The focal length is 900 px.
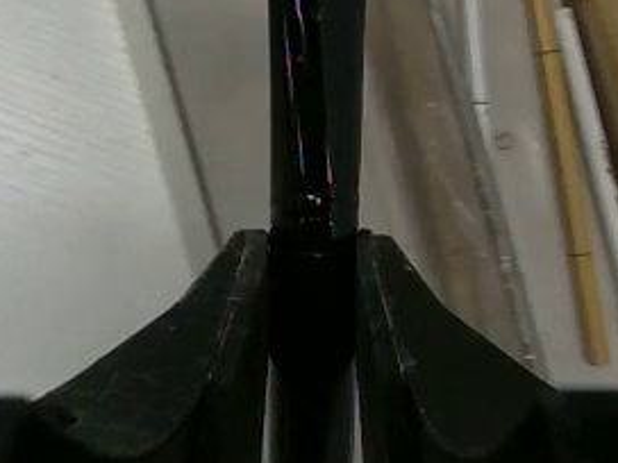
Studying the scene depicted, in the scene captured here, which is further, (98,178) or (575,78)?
(575,78)

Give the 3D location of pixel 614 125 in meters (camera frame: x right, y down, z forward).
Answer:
(0.109, -0.038, 0.318)

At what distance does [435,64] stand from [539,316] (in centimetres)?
11.1

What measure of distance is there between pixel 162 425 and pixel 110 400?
0.011 meters

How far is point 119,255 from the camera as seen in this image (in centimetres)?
28.0

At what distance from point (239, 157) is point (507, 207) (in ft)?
0.319

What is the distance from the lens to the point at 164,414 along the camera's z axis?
0.076m

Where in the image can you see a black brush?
(307,35)

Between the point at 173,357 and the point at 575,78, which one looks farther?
the point at 575,78

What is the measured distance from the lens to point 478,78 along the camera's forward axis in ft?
1.019

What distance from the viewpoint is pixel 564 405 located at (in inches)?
1.37

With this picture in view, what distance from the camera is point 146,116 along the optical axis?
0.281m

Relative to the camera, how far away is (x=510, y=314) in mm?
297

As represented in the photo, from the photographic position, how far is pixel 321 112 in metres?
0.136

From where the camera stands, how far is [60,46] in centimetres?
27.2

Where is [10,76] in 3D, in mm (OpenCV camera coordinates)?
(-91, -47, 269)

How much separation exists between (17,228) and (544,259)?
178 millimetres

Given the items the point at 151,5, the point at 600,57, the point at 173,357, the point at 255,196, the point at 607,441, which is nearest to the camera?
the point at 607,441
